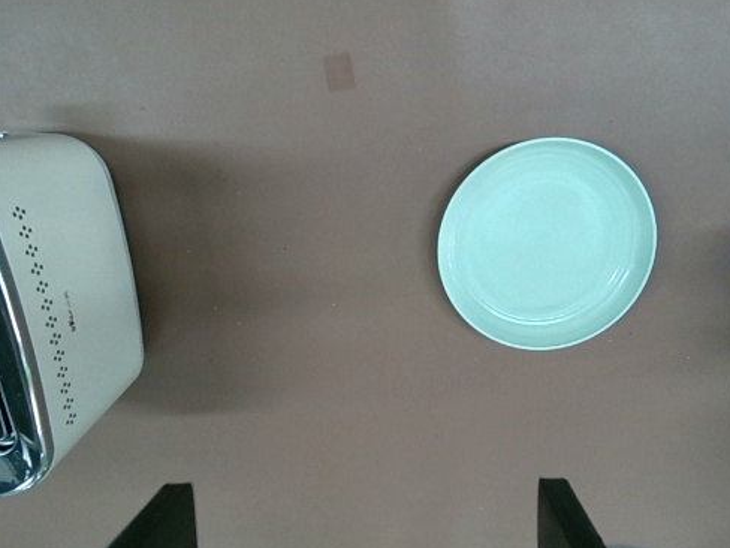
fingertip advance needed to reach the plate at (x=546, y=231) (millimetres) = 381
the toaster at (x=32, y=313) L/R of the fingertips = left
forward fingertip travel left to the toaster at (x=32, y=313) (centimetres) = 22.9
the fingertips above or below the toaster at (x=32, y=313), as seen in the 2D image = below
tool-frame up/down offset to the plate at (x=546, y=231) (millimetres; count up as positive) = 69
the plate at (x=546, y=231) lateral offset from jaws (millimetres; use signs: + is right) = 139
